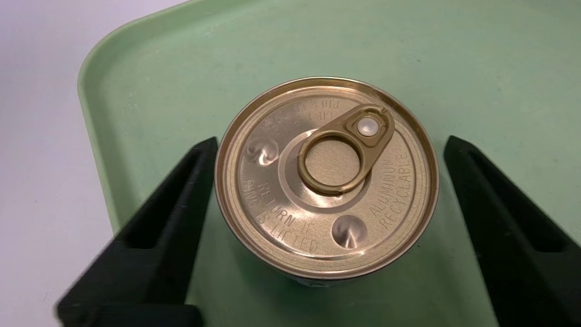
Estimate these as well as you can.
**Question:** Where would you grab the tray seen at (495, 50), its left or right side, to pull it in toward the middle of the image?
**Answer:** Left

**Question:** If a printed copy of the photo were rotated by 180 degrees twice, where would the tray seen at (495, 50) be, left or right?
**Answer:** Right

